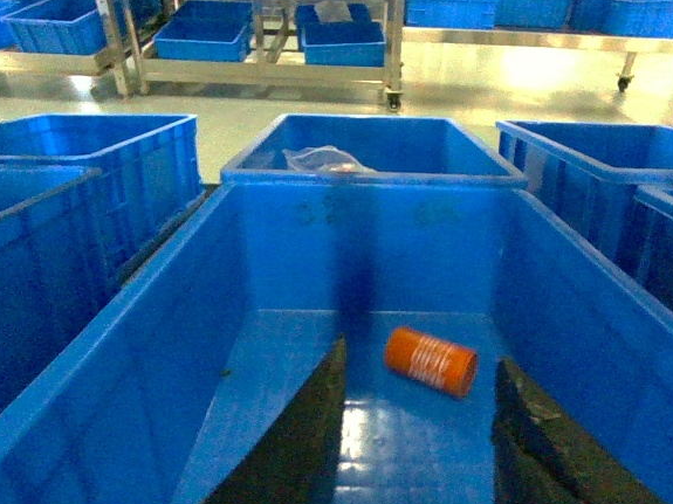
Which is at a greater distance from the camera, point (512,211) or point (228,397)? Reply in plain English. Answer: It would be point (512,211).
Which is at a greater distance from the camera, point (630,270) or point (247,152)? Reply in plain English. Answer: It would be point (247,152).
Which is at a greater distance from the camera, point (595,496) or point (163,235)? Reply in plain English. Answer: It would be point (163,235).
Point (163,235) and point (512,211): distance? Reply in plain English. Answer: Best guess: 55.8 cm.
